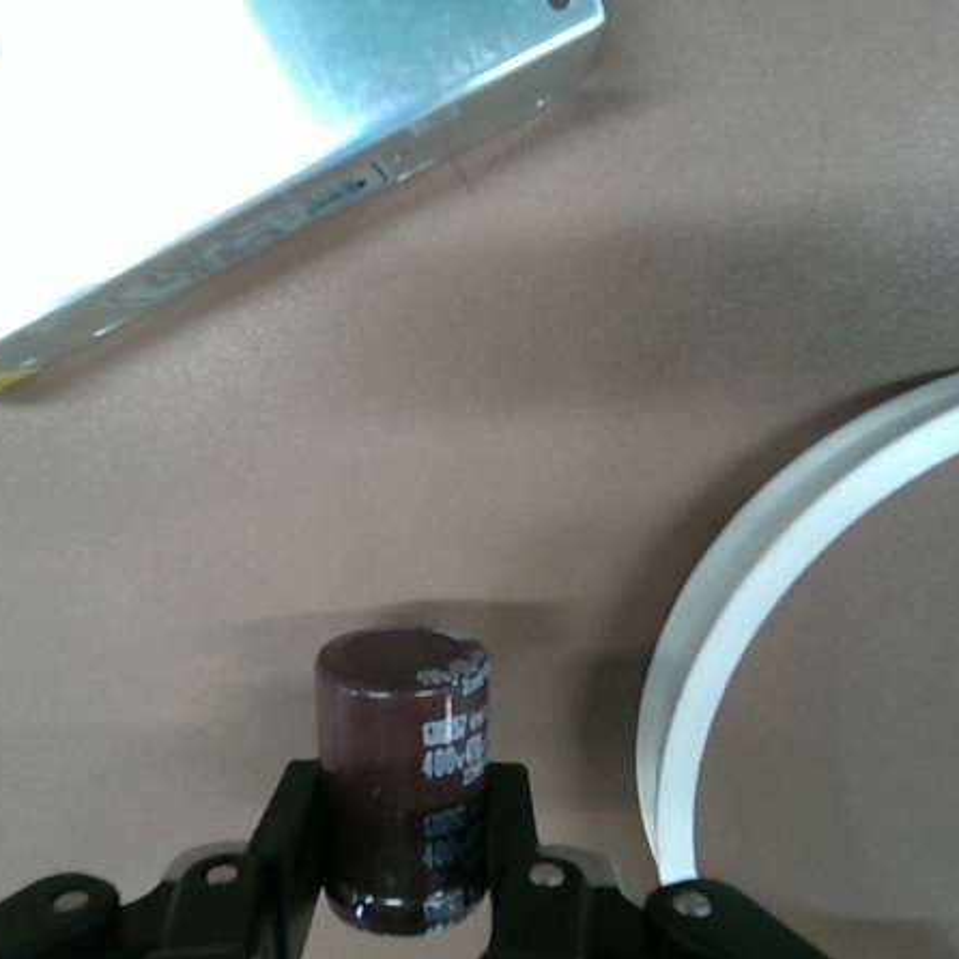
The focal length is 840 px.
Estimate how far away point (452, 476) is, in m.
0.165
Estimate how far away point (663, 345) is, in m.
0.156
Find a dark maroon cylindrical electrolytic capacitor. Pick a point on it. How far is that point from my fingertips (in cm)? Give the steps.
Where the fingertips would meet: at (403, 840), depth ≈ 16.4 cm
Dark maroon cylindrical electrolytic capacitor: at (398, 693), depth ≈ 13.4 cm
Ahead = object depth − fingertip depth = 13.4 − 16.4 = -3.0 cm
Right of the fingertips ≈ 0.1 cm
Down from the fingertips ≈ -3.5 cm
Distance = √(ahead² + right² + down²) = √((-3.0)² + 0.1² + (-3.5)²) = 4.6 cm
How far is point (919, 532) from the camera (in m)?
0.163
